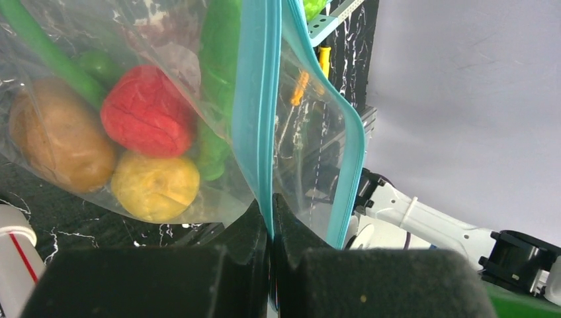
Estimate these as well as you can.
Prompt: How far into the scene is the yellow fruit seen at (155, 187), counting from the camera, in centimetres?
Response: 22.7 cm

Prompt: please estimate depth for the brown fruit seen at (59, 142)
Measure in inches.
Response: 8.1 in

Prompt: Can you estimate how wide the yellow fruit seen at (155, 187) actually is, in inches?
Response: 2.7 in

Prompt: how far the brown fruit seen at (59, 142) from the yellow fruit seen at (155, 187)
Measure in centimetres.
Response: 7.3 cm

